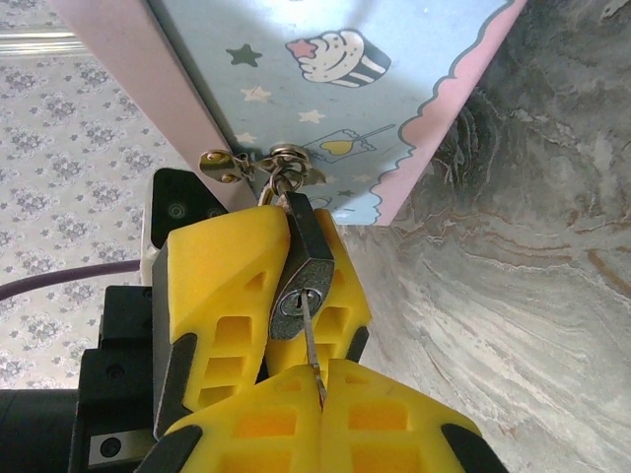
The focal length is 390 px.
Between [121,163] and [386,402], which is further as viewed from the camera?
[121,163]

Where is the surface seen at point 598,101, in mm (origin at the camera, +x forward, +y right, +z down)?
(98, 72, -34)

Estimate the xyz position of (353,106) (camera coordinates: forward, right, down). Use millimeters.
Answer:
(96, 9, -32)

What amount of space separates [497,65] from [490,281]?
0.08 metres

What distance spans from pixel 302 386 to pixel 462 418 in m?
0.03

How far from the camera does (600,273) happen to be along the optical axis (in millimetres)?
104

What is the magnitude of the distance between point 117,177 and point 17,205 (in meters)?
0.17

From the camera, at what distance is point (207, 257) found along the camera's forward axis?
0.09 meters

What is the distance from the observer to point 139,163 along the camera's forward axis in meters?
0.72

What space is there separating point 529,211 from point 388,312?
0.17 meters

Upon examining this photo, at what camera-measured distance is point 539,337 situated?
0.13 metres

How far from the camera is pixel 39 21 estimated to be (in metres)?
0.65

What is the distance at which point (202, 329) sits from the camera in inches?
3.44

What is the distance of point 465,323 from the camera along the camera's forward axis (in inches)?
7.00

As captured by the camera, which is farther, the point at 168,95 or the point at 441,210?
the point at 441,210

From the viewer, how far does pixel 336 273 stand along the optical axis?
0.332 ft

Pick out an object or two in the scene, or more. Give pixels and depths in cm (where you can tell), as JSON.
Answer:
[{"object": "key", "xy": [313, 345]}, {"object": "padlock", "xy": [298, 277], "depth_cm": 8.8}]

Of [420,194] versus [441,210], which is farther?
[420,194]
